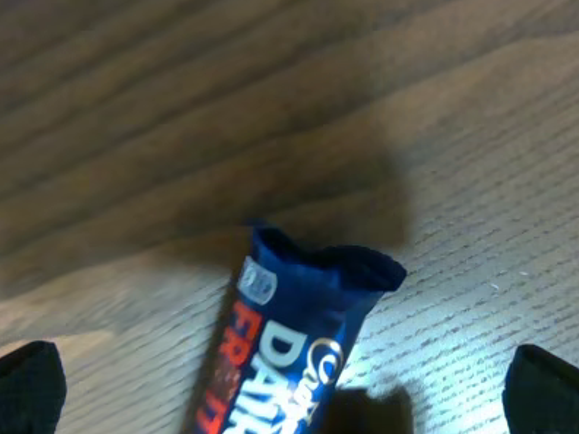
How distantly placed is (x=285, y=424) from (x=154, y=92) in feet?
0.281

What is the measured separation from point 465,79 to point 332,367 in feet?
0.254

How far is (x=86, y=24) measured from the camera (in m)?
0.113

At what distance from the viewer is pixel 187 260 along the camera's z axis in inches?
4.96

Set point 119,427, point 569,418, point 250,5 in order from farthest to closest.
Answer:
point 119,427, point 250,5, point 569,418

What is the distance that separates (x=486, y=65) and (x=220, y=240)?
0.081m

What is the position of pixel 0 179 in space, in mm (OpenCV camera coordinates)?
(-75, -10, 120)

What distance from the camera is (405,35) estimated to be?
4.56 inches

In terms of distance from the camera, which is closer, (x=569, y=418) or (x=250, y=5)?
(x=569, y=418)

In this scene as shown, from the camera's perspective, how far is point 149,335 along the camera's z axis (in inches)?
5.11

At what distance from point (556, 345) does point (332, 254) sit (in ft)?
0.239

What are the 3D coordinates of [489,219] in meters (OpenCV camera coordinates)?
(0.052, 0.001, 0.126)

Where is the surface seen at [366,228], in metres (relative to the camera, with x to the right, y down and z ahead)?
(0.020, 0.003, 0.125)

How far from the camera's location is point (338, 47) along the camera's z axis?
116 mm

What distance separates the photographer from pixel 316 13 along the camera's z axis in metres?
0.114

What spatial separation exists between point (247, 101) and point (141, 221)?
0.137ft

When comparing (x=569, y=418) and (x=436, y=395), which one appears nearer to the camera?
(x=569, y=418)

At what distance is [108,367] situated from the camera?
13.1cm

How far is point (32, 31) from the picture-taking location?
0.372 feet

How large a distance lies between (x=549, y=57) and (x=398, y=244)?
0.060 m

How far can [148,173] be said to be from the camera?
12.1 centimetres

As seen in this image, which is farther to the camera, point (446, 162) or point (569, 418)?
point (446, 162)

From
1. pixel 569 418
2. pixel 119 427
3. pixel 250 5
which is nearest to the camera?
pixel 569 418
